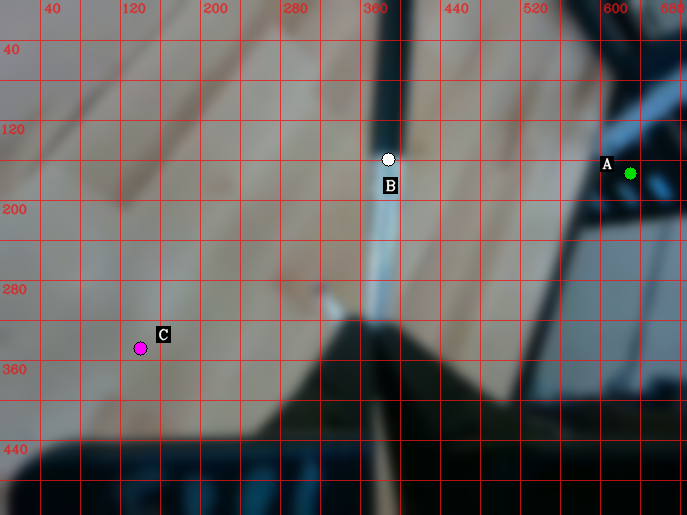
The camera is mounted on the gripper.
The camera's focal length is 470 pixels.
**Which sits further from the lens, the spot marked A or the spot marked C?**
spot marked A

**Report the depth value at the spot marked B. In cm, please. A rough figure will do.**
10

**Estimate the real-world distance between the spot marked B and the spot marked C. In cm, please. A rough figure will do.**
19

